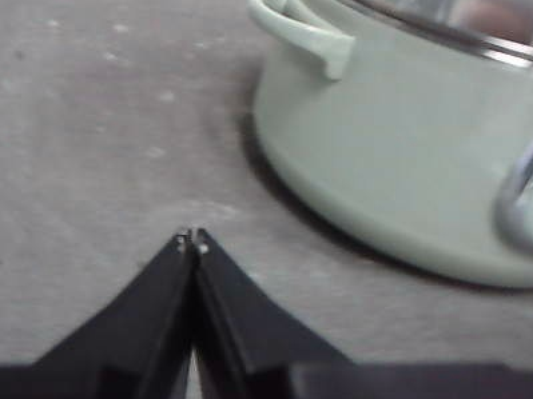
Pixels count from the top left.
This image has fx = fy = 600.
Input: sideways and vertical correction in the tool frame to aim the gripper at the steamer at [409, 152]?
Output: Right: 10.5 centimetres, then down: 4.3 centimetres.
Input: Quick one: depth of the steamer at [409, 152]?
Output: Around 29.4 centimetres.
